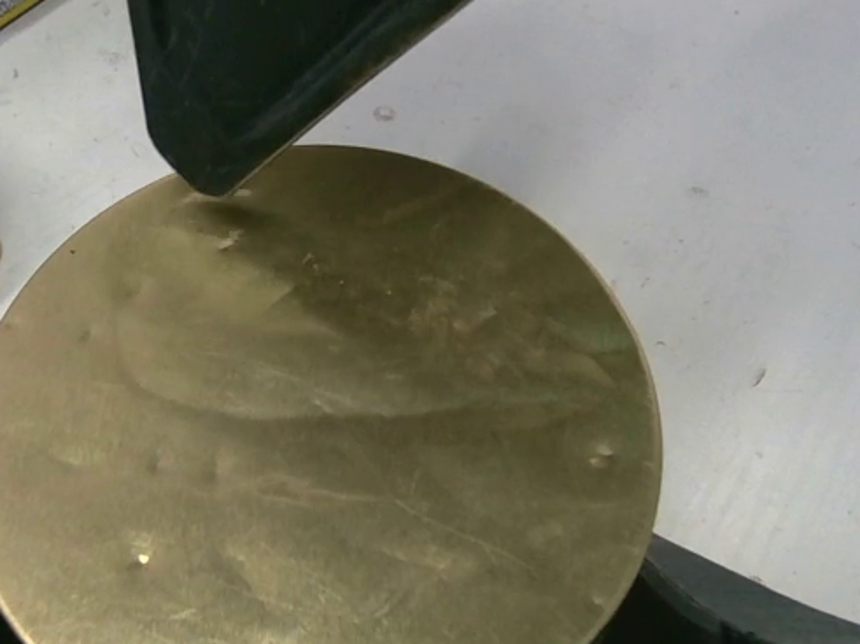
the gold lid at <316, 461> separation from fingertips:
6 cm
